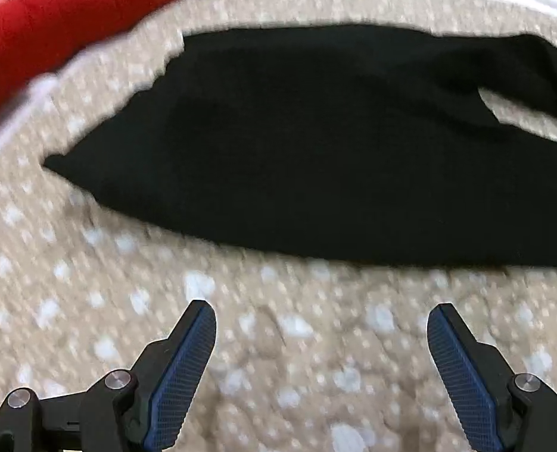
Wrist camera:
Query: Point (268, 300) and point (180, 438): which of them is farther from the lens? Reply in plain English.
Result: I think point (268, 300).
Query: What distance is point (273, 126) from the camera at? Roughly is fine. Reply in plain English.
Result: Estimated at 22 centimetres.
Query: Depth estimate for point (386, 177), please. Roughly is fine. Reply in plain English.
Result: The depth is 20 centimetres.
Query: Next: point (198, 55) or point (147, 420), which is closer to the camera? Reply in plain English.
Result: Point (147, 420) is closer to the camera.
